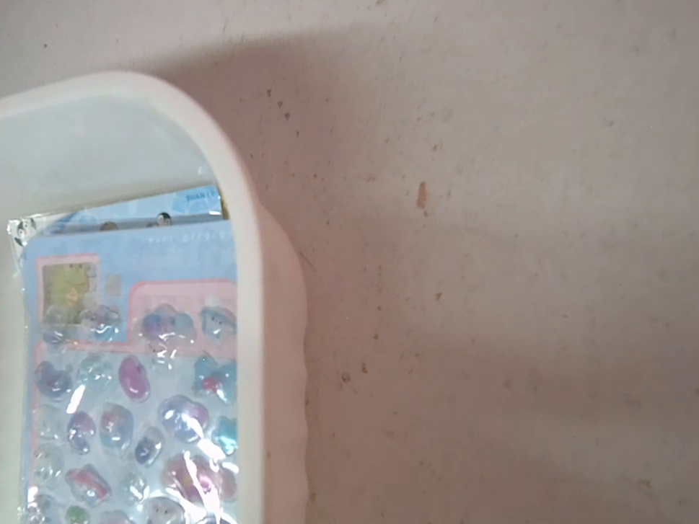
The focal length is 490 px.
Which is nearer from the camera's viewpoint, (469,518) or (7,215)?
(469,518)

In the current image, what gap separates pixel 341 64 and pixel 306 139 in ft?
0.082

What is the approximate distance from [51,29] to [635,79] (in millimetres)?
224

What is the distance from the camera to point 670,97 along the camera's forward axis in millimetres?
146

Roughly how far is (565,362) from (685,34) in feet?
0.270

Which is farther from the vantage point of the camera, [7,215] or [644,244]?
[7,215]

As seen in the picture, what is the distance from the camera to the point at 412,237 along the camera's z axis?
0.506ft

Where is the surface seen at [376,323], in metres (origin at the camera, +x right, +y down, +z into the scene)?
(0.007, 0.018, 0.152)

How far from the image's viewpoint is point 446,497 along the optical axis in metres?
0.139

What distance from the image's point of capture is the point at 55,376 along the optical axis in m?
0.156

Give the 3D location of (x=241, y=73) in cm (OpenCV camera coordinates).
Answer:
(-4.0, -6.3, 17.8)

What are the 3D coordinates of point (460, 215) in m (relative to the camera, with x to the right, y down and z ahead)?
(0.030, -0.012, 0.152)

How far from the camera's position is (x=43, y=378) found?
15.8cm

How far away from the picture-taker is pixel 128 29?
0.197m

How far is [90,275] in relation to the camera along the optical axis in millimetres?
155

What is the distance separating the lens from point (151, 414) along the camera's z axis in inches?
5.60

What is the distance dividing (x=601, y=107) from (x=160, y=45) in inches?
5.99

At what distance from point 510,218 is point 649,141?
0.115 ft

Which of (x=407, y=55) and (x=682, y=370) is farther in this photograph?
(x=407, y=55)

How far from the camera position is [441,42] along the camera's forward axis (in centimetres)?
16.3
